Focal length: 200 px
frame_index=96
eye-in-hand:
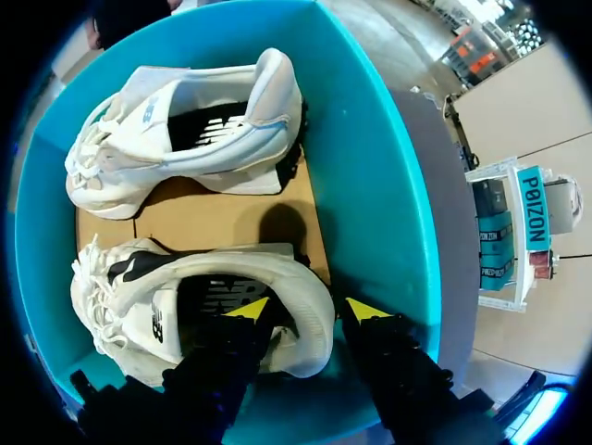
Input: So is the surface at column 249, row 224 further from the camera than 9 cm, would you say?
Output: yes
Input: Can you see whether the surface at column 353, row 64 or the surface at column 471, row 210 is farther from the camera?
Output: the surface at column 471, row 210
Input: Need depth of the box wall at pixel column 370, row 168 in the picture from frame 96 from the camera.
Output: 10 cm
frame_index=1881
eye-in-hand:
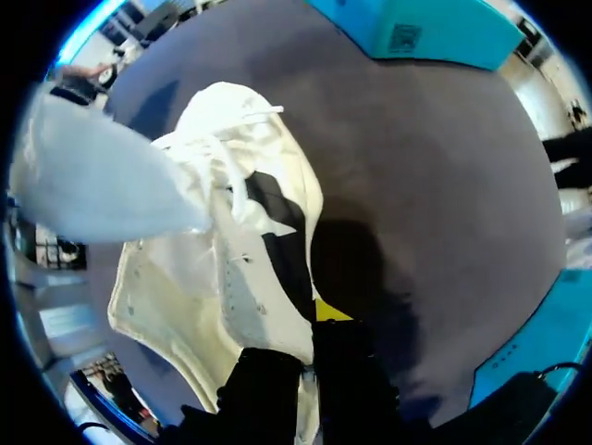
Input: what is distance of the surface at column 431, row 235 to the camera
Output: 15 cm
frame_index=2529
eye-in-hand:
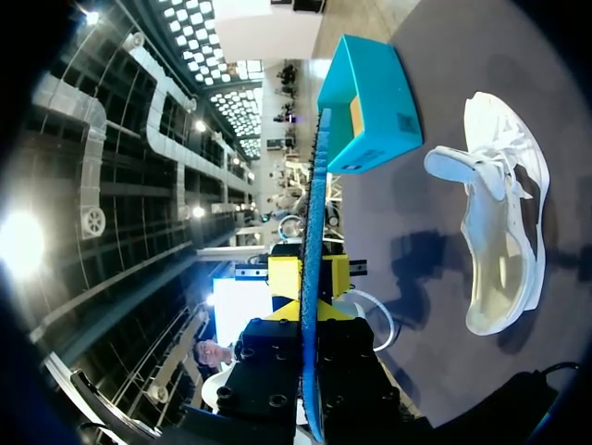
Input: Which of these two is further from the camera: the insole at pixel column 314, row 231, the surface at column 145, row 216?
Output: the surface at column 145, row 216
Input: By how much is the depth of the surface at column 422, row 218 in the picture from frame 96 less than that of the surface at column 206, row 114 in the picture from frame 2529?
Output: 607 cm
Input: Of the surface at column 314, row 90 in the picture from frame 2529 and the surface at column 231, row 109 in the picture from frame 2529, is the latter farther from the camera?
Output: yes
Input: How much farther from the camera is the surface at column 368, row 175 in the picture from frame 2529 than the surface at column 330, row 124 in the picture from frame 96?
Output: 48 cm
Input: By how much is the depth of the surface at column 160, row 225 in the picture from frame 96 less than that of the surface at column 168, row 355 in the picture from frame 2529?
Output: 356 cm
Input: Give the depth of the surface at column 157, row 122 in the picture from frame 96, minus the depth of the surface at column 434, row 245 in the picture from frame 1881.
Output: -7 cm
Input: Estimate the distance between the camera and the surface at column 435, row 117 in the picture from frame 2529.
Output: 27 cm
